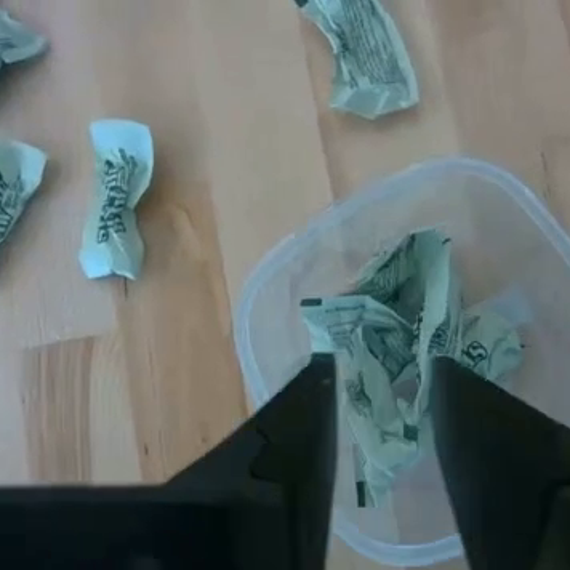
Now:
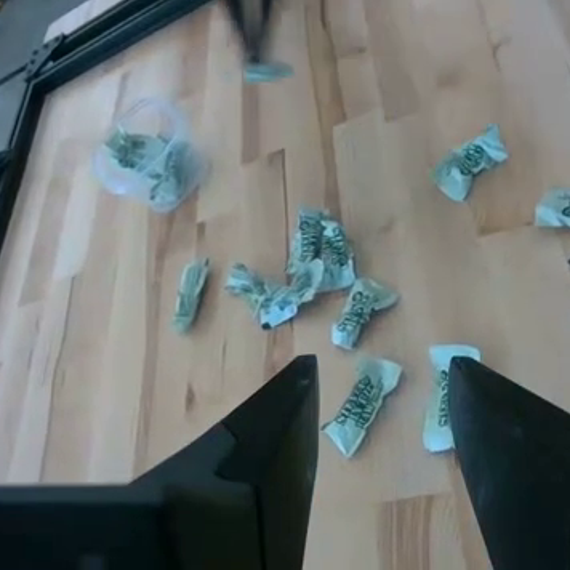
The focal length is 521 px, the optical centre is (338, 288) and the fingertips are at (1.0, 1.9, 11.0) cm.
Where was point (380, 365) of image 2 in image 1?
[18, 152]
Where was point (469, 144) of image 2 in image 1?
out of view
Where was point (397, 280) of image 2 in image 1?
[47, 15]
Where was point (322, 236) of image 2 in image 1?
out of view
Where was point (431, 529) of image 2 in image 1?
[91, 380]
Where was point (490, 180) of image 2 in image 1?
out of view
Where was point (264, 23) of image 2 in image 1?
out of view
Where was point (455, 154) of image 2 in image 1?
out of view
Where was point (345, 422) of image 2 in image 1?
out of view
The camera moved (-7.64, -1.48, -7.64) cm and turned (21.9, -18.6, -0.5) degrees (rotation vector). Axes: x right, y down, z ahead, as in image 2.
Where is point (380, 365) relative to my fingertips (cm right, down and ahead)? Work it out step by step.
In image 1: (18, 152)
Lens distortion: small
With the camera's turn undone = (18, 152) rotated by (-21.9, 18.6, 0.5) degrees = (224, 359)
Parallax in x = 224 - 380 = -156 px
Pixels from centre = 224 - 338 = -114 px
Depth = (focal length * move right - pixels from centre * move ahead) / parallax = (521 * (-7.64) - (-114) * (-7.64)) / (-156) = (-3980.44 - 870.96) / (-156) = -4851.4 / (-156) = 31.1 cm
Right of the camera = (x - centre x) * depth / focal length = (380 - 338) * 31.1 / 521 = 2.5 cm
Down from the camera = (y - centre y) * depth / focal length = (365 - 288) * 31.1 / 521 = 4.6 cm
Offset = (right, down, depth) - fingertips = (2.5, 4.6, 31.1) - (1.0, 1.9, 11.0) = (1.5, 2.7, 20.1) cm
Is that point where the fingertips would close? no
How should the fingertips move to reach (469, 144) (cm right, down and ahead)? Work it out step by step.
In image 1: out of view, so can't triangulate
Estimated depth ~ 33.3 cm
Right of the camera = (x - centre x) * depth / focal length = (469 - 338) * 33.3 / 521 = 8.4 cm
Down from the camera = (y - centre y) * depth / focal length = (144 - 288) * 33.3 / 521 = -9.2 cm
Offset = (right, down, depth) - fingertips = (8.4, -9.2, 33.3) - (1.0, 1.9, 11.0) = (7.4, -11.1, 22.3) cm
Is that point where the fingertips would close? no
